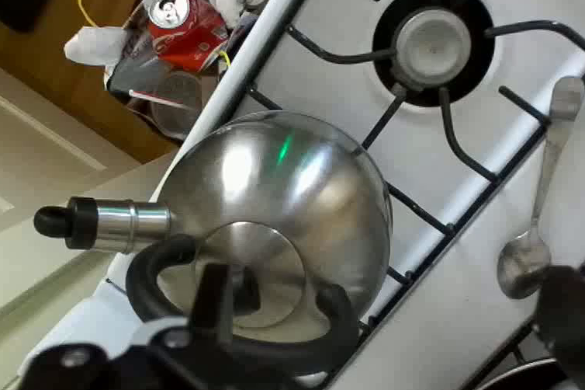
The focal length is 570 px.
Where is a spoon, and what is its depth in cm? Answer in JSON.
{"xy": [523, 259], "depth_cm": 49.3}
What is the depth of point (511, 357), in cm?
52.9
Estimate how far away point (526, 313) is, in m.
0.513
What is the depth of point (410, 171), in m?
0.514
